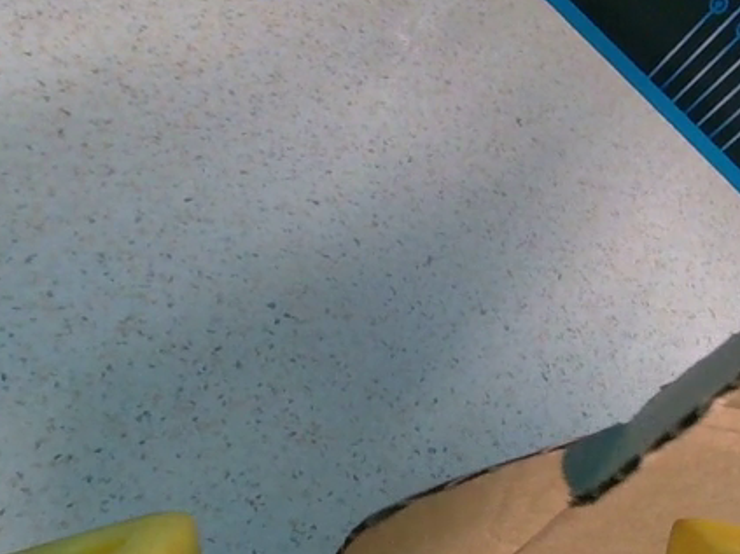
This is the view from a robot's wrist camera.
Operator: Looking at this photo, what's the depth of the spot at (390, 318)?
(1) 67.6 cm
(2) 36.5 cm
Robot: (2)
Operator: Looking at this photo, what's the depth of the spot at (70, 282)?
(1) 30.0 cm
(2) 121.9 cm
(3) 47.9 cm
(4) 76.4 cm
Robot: (1)
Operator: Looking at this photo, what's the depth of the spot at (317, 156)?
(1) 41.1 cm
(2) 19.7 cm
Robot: (1)
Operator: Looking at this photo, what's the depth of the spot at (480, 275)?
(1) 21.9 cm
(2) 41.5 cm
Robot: (2)
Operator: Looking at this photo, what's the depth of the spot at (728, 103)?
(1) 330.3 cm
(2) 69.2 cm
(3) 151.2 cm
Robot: (2)
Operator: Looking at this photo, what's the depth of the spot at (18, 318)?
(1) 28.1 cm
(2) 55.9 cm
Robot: (1)
